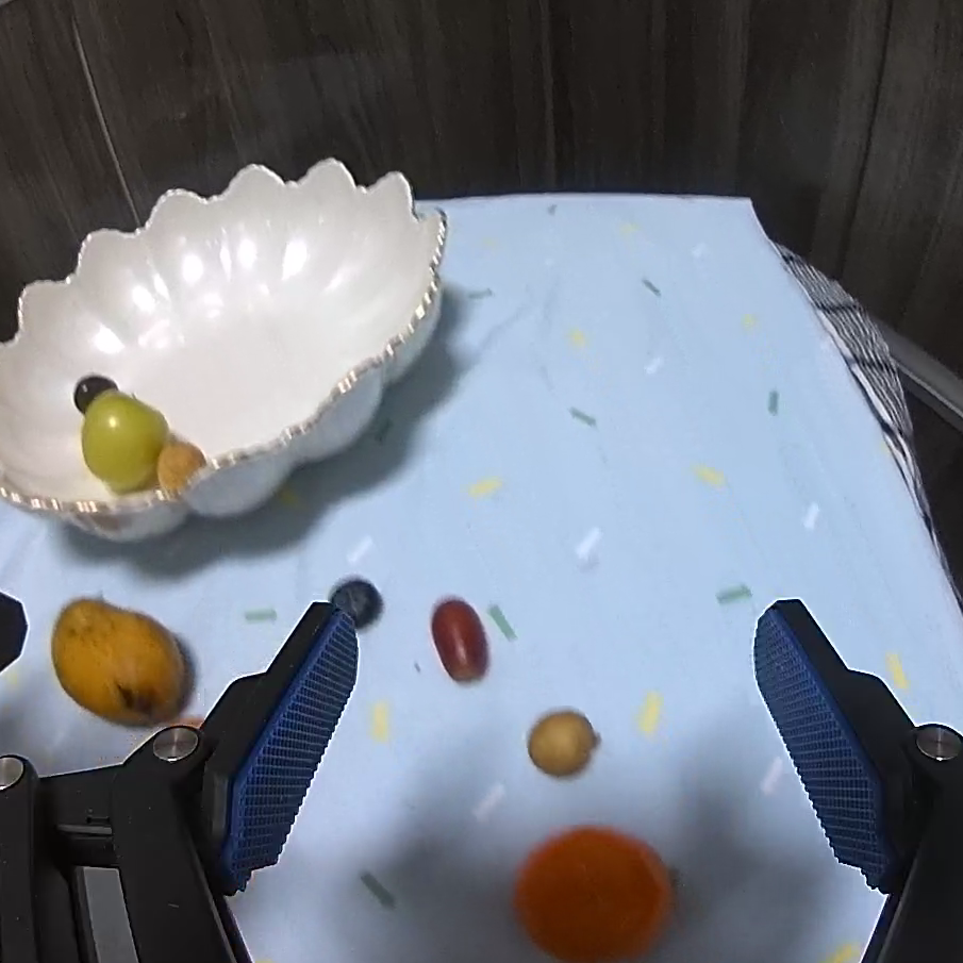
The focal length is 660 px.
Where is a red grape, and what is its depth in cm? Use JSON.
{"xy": [461, 638], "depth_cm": 22.5}
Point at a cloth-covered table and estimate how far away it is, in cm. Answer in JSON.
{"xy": [651, 394], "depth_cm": 32.1}
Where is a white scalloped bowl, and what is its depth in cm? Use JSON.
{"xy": [248, 276], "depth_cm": 39.1}
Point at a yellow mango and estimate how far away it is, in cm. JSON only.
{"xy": [118, 659], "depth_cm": 19.5}
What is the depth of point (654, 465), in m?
0.291
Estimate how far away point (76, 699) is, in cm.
19.3
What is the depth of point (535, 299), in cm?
38.1
